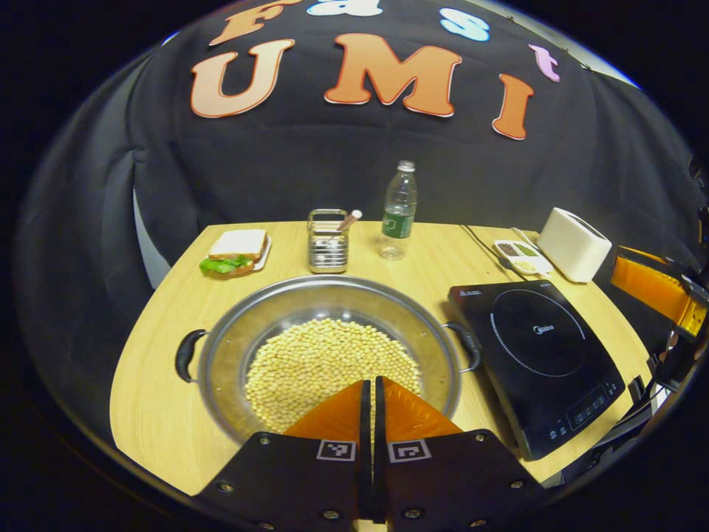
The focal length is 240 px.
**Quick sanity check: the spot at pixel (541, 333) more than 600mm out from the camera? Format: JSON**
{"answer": false}

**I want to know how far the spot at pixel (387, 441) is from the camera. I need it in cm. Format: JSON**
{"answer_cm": 7}

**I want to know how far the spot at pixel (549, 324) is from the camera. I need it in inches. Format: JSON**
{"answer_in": 10}

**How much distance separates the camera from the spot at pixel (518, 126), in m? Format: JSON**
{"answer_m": 0.46}

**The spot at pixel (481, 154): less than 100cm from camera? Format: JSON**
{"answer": true}

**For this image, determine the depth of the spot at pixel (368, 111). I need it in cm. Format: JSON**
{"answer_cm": 48}

